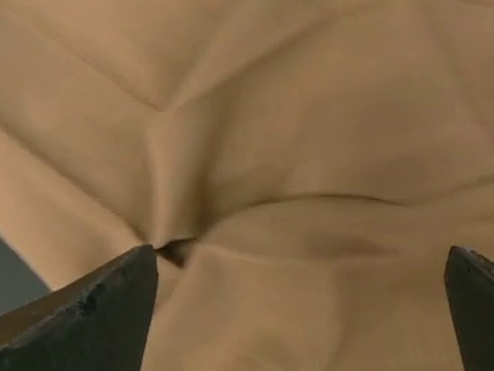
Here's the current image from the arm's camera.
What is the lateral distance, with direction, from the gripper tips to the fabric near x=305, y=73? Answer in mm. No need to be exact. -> My estimate is 2mm right.
